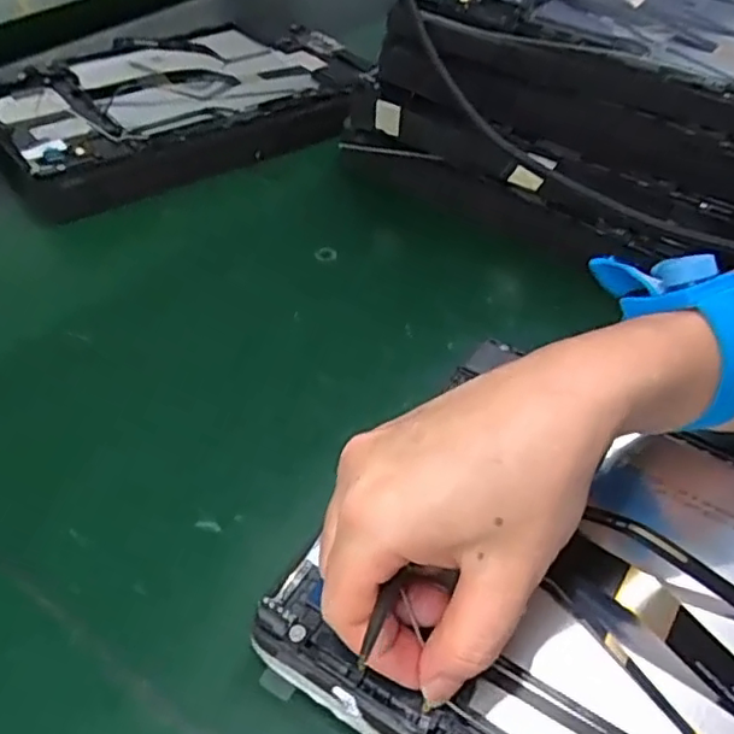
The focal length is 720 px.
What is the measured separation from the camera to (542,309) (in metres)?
0.356

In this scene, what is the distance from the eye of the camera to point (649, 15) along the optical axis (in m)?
0.361

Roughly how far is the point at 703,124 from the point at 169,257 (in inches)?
10.68

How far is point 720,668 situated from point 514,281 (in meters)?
0.226

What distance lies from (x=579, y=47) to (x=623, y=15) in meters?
0.053

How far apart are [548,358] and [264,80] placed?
1.229ft

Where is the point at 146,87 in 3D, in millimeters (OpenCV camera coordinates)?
(-138, -177, 466)

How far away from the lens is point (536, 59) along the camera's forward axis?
342 millimetres

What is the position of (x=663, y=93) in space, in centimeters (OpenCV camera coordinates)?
(13.4, -12.4, 31.7)

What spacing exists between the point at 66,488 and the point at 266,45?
0.360 meters

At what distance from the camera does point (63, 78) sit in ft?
1.593

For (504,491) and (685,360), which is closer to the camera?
(504,491)

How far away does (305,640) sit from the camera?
21.4 centimetres

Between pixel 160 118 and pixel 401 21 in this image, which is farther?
pixel 160 118

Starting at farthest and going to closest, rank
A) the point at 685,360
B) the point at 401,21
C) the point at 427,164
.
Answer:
the point at 427,164, the point at 401,21, the point at 685,360

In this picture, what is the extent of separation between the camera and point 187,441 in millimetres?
338

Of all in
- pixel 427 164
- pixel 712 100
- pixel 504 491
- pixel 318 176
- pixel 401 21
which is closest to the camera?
pixel 504 491

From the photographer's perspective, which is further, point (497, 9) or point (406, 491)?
point (497, 9)

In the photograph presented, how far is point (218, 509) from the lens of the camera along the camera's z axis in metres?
0.331

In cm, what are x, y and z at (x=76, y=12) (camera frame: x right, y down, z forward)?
(-24.3, -29.9, 62.6)

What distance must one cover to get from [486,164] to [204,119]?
0.597 ft

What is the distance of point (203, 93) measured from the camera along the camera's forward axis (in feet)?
1.545

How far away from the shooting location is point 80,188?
410mm
